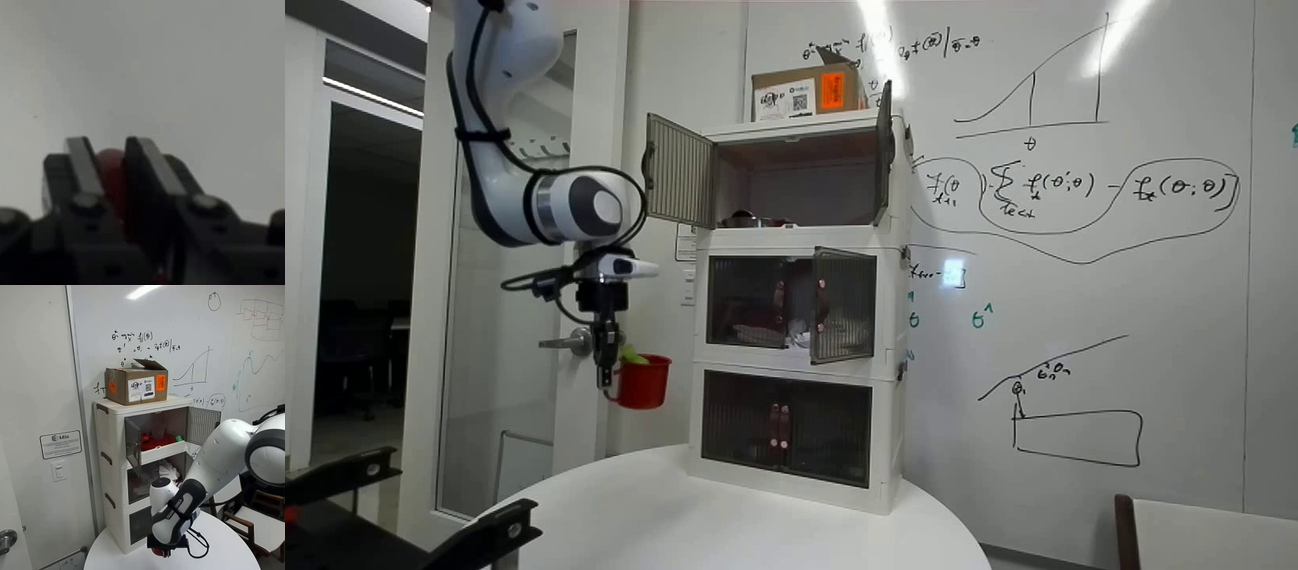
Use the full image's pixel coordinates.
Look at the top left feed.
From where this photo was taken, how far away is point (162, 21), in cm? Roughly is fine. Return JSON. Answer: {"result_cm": 44}
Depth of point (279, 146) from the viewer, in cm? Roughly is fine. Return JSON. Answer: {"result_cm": 50}
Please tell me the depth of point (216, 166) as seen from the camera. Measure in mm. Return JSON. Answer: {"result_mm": 504}
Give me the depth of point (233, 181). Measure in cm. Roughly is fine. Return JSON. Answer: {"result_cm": 51}
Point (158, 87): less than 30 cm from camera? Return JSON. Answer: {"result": false}
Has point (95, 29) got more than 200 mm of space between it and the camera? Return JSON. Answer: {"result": true}
